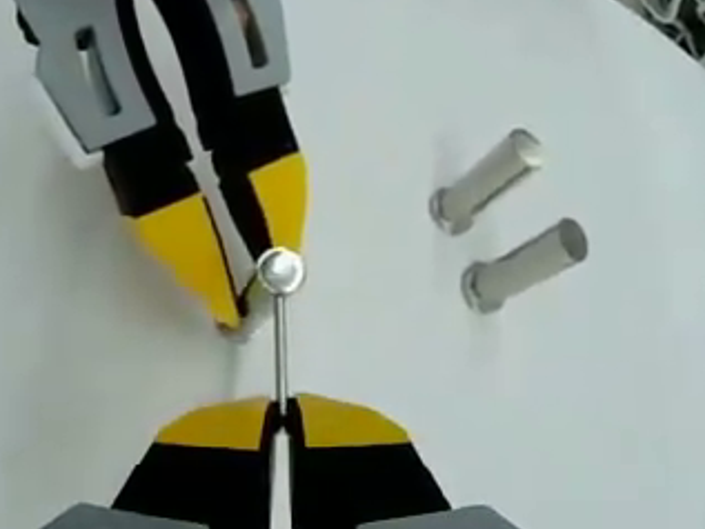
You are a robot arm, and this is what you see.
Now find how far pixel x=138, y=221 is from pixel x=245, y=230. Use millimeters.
Around 39 mm

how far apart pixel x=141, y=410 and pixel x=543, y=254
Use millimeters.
Around 165 mm

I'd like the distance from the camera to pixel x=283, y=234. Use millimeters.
Around 148 mm

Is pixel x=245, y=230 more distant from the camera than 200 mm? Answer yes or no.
No

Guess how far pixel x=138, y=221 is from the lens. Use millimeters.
Around 118 mm

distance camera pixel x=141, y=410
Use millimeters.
Around 154 mm

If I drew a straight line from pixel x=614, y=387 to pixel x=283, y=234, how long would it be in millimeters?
Around 227 mm

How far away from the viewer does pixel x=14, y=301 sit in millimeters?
Around 144 mm

